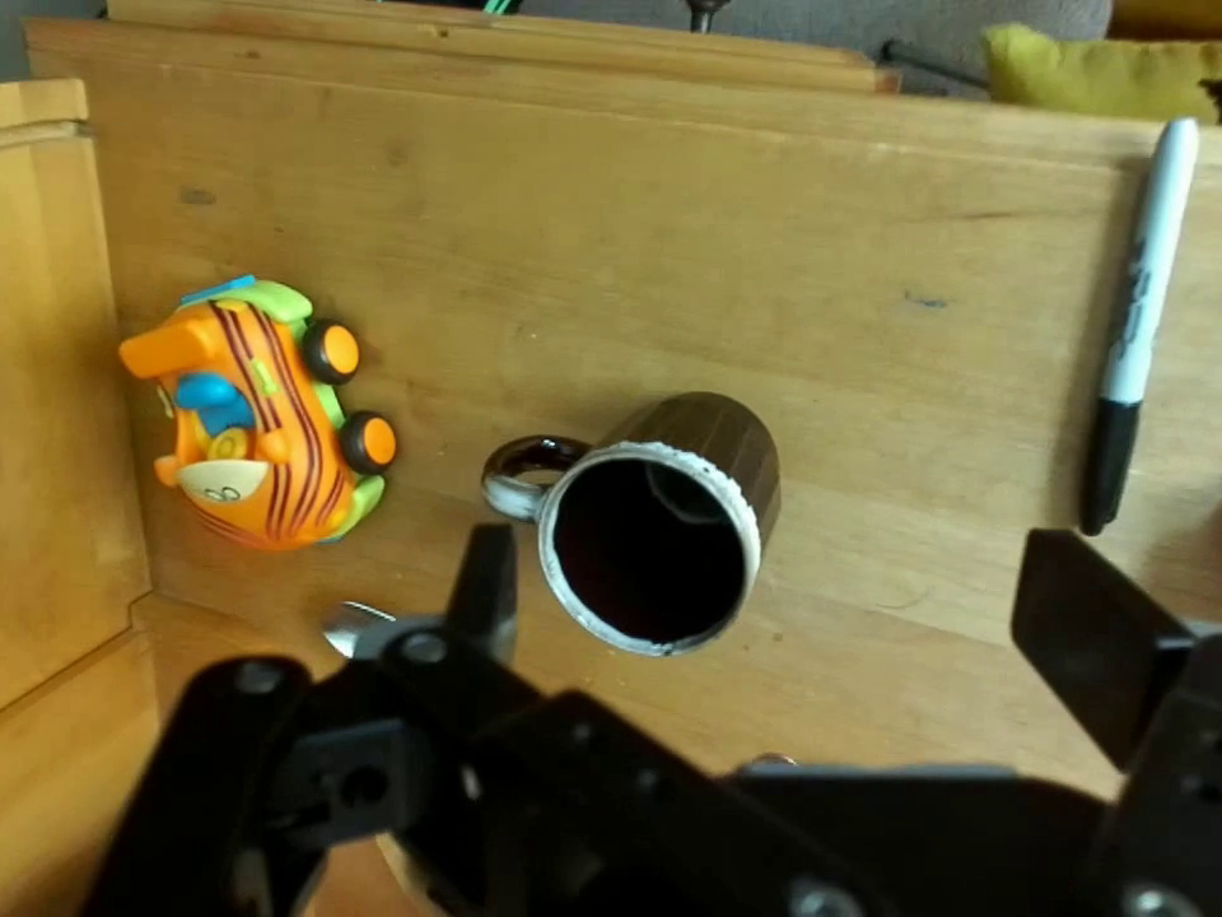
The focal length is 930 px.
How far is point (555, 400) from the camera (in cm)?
39.5
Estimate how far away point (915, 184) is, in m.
0.315
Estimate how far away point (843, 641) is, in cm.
38.8
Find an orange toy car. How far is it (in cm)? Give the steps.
Location: (276, 462)
Edge pixels: (221, 285), (304, 544)
Size in the image = sqrt((304 - 221)^2 + (544 - 285)^2) = 272 px
Real size: about 11.5 cm
Distance from the camera = focal length * real size / size in the image = 930 * 11.5 / 272 = 39.3 cm
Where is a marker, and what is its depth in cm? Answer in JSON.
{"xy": [1153, 250], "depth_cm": 29.3}
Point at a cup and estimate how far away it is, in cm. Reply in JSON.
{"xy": [656, 511], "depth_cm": 37.7}
